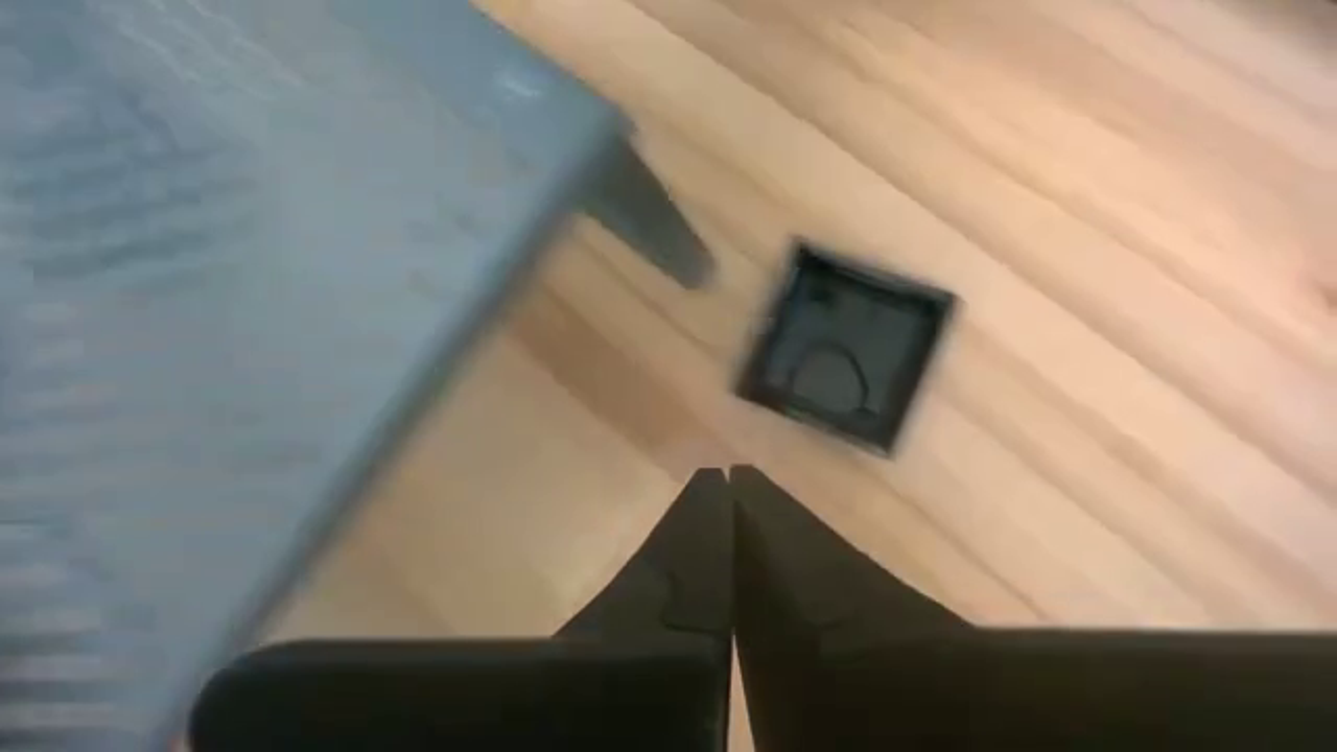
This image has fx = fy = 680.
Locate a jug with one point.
not in the image

Does this frame include the small square plate? Yes or no?
yes

